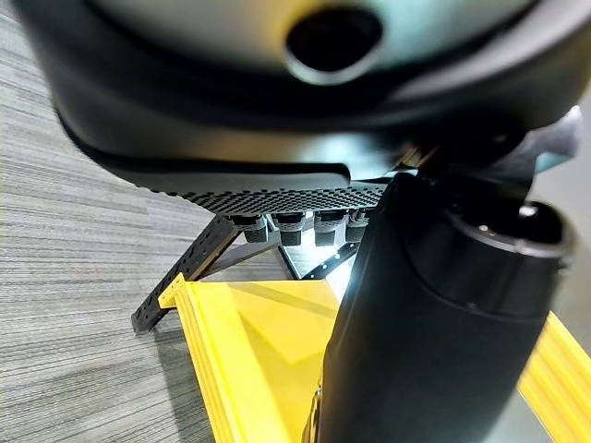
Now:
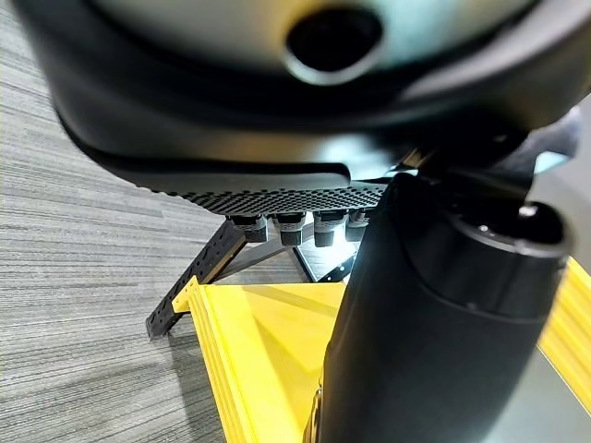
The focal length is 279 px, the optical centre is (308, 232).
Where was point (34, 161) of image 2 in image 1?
[16, 157]
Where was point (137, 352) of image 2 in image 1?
[123, 346]
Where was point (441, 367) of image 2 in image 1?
on the gripper
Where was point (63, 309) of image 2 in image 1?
[49, 305]
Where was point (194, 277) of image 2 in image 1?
[180, 274]
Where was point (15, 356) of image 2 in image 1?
[2, 351]
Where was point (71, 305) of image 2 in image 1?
[57, 300]
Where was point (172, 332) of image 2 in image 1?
[157, 328]
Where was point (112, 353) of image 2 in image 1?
[98, 348]
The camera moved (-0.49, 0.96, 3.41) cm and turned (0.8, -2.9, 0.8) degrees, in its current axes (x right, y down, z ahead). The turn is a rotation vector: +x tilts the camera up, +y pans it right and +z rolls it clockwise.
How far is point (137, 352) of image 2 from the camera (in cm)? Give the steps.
Match in image 1: (123, 346)
Lens distortion: small
Without the rotation = (123, 346) rotated by (-0.8, 2.9, -0.8) degrees = (143, 349)
Disparity in x = 143 - 137 = 6 px, too small to triangulate
Depth ≈ 67.6 cm
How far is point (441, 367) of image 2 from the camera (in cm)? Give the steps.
Match in image 1: it moves with the camera, so can't triangulate
Depth ≈ 6.6 cm
